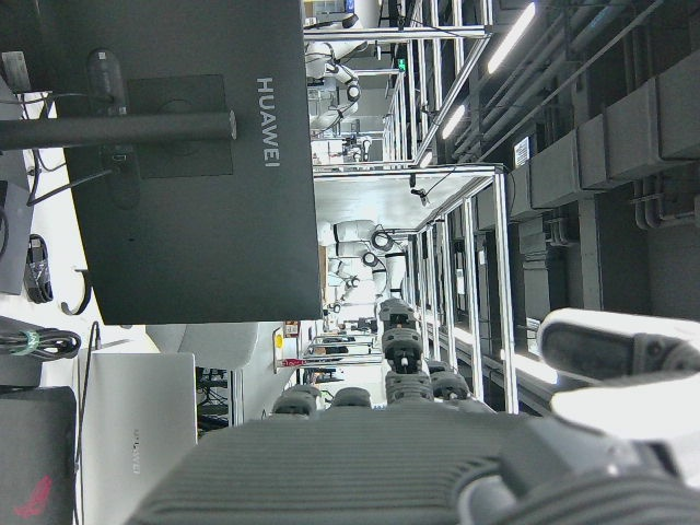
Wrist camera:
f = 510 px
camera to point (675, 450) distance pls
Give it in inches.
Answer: 3
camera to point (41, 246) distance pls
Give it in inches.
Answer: 28
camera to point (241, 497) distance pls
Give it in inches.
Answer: 3
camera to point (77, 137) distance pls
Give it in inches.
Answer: 21
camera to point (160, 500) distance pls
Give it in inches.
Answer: 3
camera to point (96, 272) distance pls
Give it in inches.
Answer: 27
